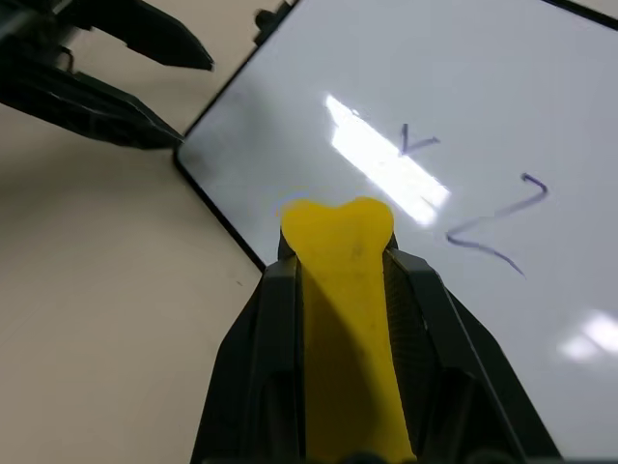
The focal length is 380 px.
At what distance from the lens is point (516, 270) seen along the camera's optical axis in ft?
0.566

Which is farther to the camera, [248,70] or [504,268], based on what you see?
[248,70]

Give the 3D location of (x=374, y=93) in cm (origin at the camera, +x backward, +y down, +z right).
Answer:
(-21.5, -7.8, 4.0)

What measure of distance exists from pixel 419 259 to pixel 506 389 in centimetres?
3.6

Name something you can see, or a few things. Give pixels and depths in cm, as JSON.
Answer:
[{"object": "small bright yellow eraser block", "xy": [344, 318], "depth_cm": 9.7}]

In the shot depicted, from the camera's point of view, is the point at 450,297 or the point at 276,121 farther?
the point at 276,121

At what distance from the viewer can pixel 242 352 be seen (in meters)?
0.066

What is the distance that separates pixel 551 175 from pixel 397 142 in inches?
2.92

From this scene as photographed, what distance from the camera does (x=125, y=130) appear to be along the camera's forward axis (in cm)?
17.7

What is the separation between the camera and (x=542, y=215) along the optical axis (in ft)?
0.567

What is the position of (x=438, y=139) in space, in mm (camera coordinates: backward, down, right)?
(-196, -48, 70)

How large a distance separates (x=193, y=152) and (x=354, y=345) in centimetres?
19.0

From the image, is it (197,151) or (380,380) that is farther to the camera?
(197,151)

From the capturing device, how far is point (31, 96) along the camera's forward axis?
15.7cm

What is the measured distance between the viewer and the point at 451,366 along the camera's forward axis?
0.062 m

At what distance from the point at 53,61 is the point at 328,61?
14.4 cm

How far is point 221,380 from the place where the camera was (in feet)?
0.203

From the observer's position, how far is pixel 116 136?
18.2 centimetres
